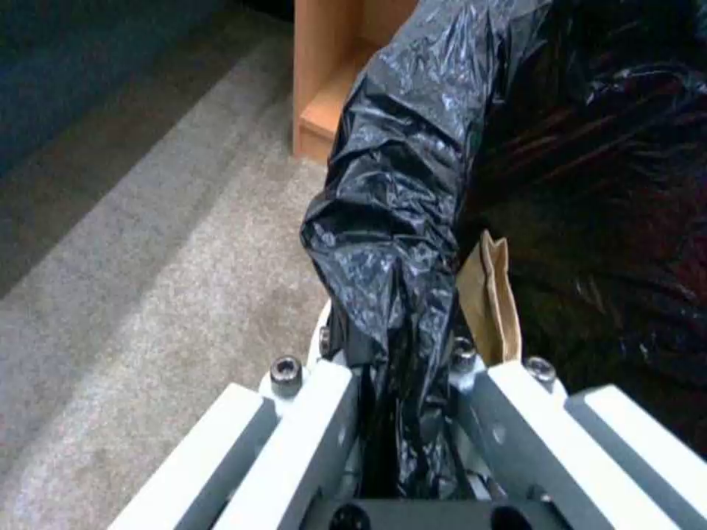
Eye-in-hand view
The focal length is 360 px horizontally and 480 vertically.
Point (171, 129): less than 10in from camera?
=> No.
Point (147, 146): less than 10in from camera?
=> No.
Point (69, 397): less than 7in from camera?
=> No.
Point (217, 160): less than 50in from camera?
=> Yes.
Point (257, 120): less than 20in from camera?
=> No.
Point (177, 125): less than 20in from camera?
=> No.
